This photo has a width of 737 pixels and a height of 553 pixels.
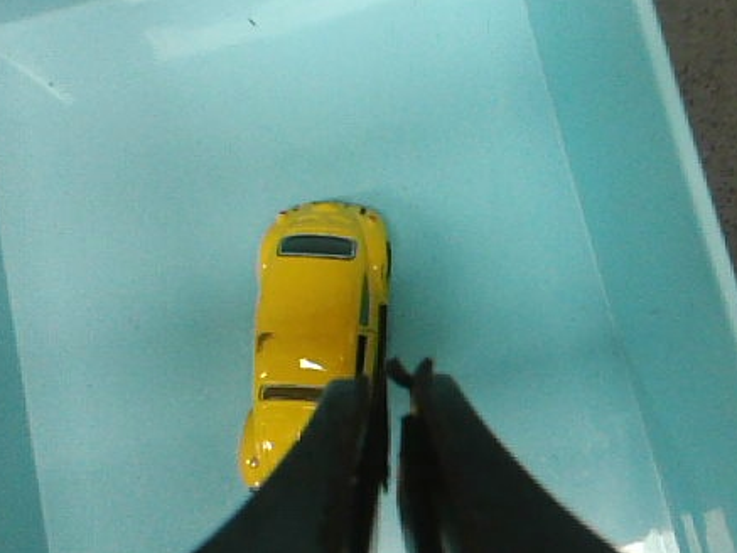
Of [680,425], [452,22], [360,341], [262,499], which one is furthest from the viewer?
[452,22]

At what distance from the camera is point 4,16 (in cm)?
32.9

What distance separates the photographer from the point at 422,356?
0.31 m

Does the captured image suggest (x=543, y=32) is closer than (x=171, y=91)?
Yes

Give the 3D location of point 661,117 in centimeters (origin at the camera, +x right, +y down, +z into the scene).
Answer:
(7.5, -4.1, 20.9)

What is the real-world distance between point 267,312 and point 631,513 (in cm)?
14.5

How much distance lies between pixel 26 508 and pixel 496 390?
0.17 m

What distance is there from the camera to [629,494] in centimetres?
29.3

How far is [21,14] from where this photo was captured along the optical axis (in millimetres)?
330

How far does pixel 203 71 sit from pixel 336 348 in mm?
133

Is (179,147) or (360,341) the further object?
(179,147)

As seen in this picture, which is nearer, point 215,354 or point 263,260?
point 263,260

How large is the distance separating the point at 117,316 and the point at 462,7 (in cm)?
18.1

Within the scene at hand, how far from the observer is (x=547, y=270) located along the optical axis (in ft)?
1.01

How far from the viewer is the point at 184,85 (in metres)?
0.33

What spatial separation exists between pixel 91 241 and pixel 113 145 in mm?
39

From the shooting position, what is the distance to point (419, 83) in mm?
322

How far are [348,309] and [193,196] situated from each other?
90 mm

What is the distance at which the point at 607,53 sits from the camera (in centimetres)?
23.8

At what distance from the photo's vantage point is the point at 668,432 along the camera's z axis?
27.1cm

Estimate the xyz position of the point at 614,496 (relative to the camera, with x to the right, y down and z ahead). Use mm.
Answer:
(86, 77, 294)

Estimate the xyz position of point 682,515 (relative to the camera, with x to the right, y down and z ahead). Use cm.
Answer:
(10.5, 7.9, 27.9)

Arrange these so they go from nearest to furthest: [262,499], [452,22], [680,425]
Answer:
[262,499]
[680,425]
[452,22]
